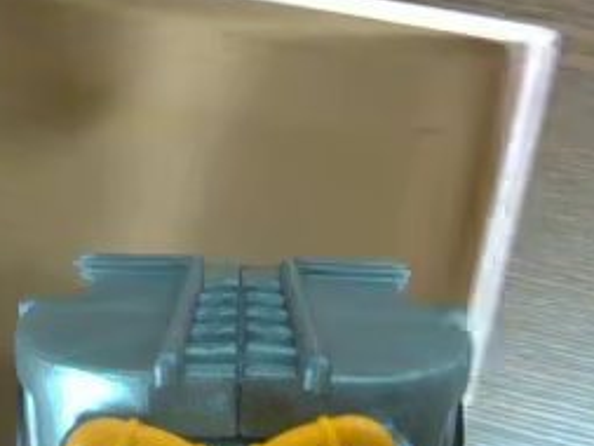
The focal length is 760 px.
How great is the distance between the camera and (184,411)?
0.07 metres

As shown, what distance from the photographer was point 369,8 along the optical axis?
154 millimetres

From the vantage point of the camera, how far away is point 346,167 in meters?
0.26

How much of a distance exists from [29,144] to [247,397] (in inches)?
8.27

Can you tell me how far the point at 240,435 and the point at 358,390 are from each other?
0.01 m

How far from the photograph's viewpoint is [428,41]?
25.1cm

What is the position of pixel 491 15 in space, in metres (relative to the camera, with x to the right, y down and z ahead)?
(0.060, -0.064, 0.251)

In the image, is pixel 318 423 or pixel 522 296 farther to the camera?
pixel 522 296

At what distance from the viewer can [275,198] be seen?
0.847ft

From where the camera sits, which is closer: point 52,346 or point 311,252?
point 52,346

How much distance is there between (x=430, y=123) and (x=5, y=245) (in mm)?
151

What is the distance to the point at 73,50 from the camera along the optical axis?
9.92 inches

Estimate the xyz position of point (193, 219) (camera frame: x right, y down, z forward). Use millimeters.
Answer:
(-36, -1, 259)

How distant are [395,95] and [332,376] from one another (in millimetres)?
191

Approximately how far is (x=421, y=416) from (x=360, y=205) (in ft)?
0.61

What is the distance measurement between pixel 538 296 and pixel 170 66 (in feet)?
0.47

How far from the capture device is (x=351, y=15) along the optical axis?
0.16 m

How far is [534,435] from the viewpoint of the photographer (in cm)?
26.9

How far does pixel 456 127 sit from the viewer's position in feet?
0.84

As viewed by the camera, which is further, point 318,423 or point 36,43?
point 36,43

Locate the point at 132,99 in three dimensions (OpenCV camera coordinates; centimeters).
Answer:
(-5.6, -4.1, 25.4)
